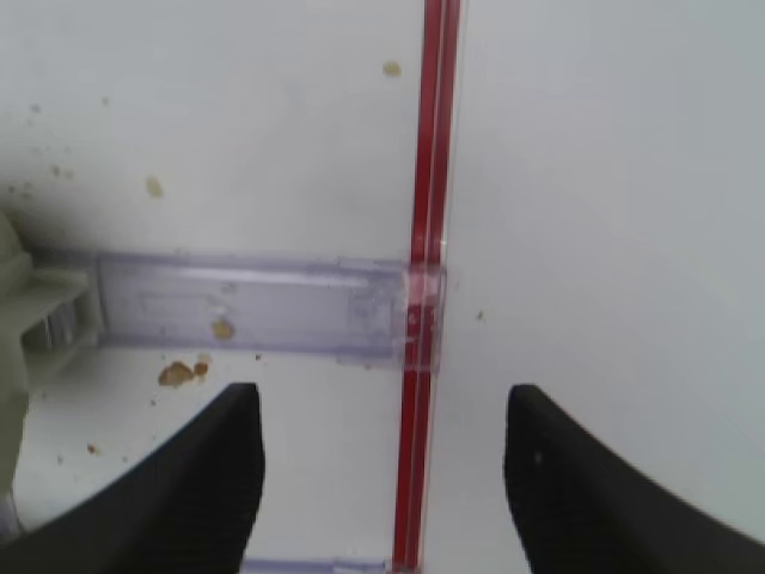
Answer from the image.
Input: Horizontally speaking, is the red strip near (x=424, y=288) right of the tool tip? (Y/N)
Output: Y
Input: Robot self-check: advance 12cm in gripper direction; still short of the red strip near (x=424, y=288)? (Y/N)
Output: N
